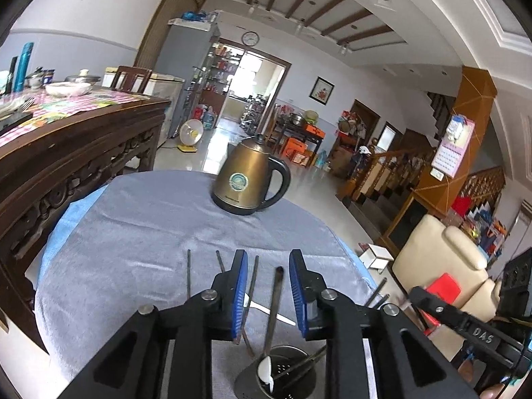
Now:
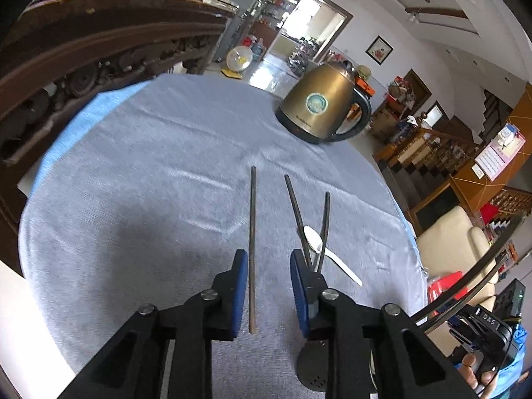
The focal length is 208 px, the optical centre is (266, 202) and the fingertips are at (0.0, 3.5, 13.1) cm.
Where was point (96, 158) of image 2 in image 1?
[78, 257]
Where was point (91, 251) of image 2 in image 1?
[84, 318]
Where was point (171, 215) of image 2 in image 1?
[132, 292]
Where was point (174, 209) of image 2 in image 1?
[134, 289]
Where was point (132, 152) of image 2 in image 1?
[101, 250]
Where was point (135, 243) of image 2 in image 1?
[112, 311]
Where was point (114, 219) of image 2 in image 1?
[97, 297]
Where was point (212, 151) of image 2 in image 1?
[156, 243]
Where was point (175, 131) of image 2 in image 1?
[129, 231]
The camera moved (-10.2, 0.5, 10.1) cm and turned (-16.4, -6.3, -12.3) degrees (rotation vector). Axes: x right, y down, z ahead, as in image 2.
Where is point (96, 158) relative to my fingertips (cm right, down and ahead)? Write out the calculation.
In image 1: (78, 257)
Lens distortion: too large to triangulate
Depth ≈ 19.2 cm
Right of the camera ≈ -21.3 cm
Down from the camera ≈ -5.5 cm
Offset = (right, down, depth) − fingertips = (-21.3, -5.5, 19.2) − (0.0, 3.5, 13.1) = (-21.3, -9.0, 6.1) cm
Between the fingers? no
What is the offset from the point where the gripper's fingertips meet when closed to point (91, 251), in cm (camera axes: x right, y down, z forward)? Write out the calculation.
In image 1: (84, 318)
Lens distortion: too large to triangulate
Depth ≈ 14.3 cm
Right of the camera ≈ -16.9 cm
Down from the camera ≈ 4.7 cm
Offset = (right, down, depth) − fingertips = (-16.9, 4.7, 14.3) − (0.0, 3.5, 13.1) = (-16.9, 1.2, 1.2) cm
Between the fingers? no
